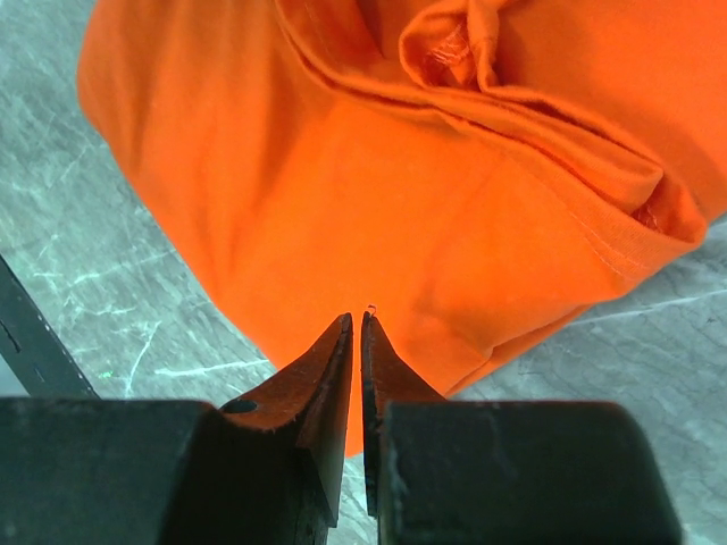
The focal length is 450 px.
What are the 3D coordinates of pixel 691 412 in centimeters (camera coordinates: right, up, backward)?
(10.9, -4.9, -15.0)

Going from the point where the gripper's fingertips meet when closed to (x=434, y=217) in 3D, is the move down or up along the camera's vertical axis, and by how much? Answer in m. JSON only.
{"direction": "up", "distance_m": 0.036}

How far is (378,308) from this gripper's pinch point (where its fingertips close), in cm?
2.8

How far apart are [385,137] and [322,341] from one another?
0.075 m

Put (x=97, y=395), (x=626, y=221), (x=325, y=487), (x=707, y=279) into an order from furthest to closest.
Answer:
(x=97, y=395), (x=707, y=279), (x=626, y=221), (x=325, y=487)

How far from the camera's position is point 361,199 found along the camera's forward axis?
165mm

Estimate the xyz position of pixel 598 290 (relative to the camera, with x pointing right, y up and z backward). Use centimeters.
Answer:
(6.6, -0.6, -13.0)

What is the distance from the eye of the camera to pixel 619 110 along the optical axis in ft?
0.412

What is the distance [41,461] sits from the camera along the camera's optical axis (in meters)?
0.032

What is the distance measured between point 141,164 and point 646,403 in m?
0.239

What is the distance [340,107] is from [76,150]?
0.713 ft

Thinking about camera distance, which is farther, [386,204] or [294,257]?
[294,257]

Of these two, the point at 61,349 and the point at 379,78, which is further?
the point at 61,349

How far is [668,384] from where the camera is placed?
0.151 metres

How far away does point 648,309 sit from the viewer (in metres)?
0.147

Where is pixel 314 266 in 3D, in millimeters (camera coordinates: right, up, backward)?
(-24, 2, -184)

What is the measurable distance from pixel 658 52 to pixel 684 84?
0.011 metres

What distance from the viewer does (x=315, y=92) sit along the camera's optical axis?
163mm

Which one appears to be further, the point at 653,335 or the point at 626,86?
the point at 653,335

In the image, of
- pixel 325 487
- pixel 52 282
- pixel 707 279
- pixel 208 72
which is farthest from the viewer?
pixel 52 282

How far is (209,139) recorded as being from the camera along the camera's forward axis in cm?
19.0

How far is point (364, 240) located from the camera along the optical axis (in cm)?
17.0

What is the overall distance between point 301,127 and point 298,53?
2.9 centimetres

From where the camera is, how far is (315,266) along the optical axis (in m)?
0.184

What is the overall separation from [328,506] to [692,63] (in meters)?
0.141

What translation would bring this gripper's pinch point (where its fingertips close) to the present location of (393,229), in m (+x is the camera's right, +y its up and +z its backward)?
(0.013, 0.033, -0.013)

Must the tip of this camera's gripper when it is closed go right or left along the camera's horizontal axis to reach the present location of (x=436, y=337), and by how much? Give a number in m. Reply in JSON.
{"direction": "right", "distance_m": 0.029}
